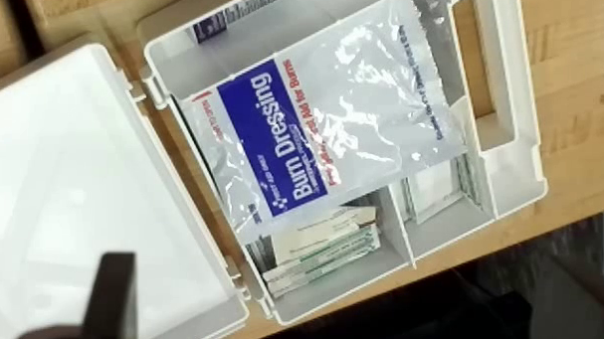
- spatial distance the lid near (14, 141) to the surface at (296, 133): 0.162m
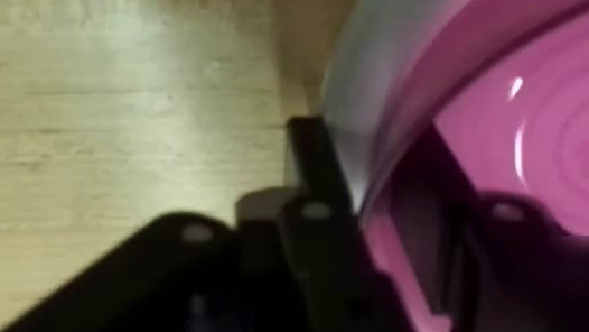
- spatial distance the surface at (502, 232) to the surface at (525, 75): 0.064m
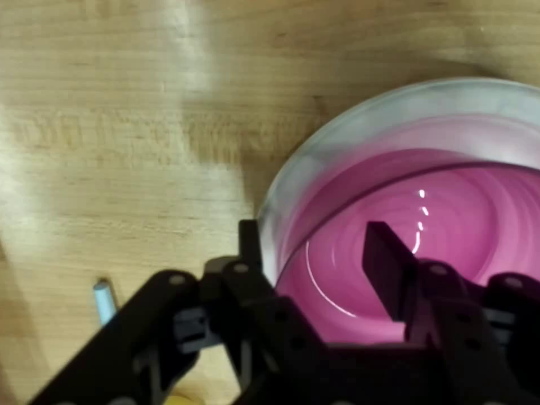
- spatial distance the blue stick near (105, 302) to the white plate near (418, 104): 0.169m
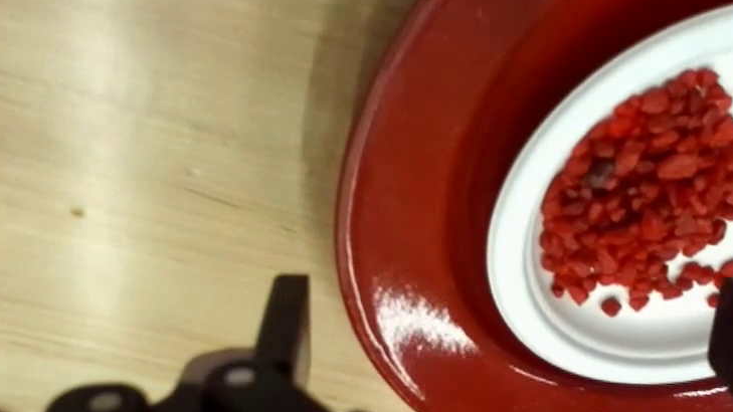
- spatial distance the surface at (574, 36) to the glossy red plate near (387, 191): 0.067m
